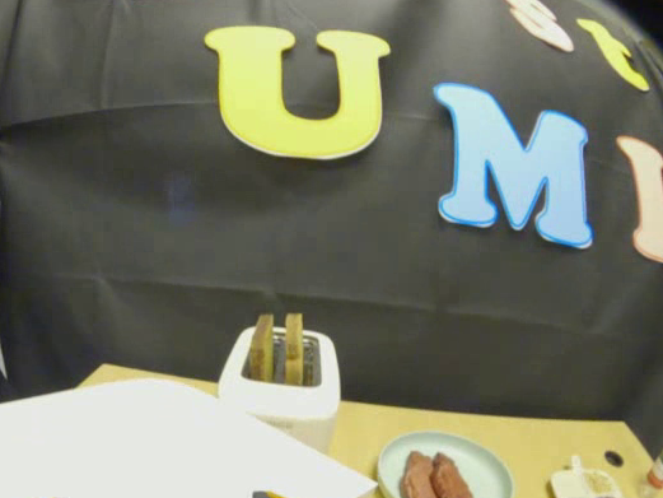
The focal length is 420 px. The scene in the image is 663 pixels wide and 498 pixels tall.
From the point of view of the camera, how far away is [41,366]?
2.436 feet

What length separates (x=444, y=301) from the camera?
77.0 centimetres

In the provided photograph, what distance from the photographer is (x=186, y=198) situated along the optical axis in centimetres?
73.5

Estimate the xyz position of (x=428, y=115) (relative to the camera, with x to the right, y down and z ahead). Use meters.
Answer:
(0.212, -0.293, 0.746)

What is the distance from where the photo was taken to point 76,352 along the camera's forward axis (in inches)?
29.19

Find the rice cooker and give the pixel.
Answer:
(116, 476)

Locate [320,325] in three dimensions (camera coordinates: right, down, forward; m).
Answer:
(-0.020, 0.162, 0.767)

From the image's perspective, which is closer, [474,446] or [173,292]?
[474,446]

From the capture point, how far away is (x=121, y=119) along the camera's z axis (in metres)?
0.723

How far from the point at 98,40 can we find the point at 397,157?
2.289 ft

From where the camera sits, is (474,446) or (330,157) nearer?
(474,446)

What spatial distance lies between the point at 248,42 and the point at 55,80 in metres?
0.449

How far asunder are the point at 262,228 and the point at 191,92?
340 mm

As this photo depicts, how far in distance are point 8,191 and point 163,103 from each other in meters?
0.440

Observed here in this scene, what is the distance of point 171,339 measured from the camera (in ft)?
2.457

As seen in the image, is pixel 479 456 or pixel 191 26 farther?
pixel 191 26

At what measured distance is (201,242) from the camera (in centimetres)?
74.0

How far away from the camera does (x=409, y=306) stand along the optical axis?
770 mm
